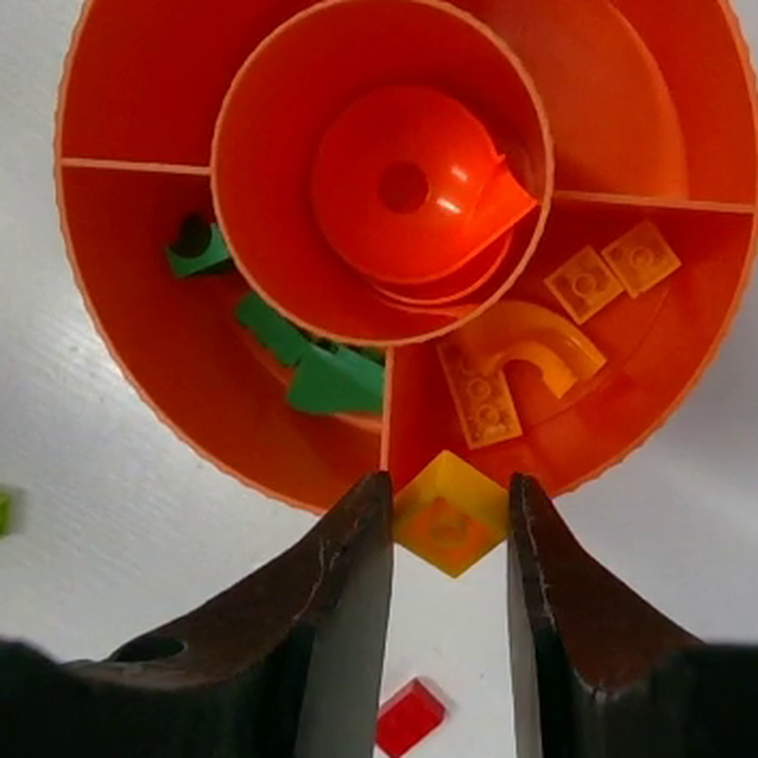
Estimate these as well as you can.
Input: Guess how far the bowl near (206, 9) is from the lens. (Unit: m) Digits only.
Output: 0.200
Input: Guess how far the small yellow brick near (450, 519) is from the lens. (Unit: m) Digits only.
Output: 0.147
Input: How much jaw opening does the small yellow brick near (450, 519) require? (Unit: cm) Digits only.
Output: 2.0
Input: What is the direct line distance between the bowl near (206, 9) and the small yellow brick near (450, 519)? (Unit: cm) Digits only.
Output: 13.9
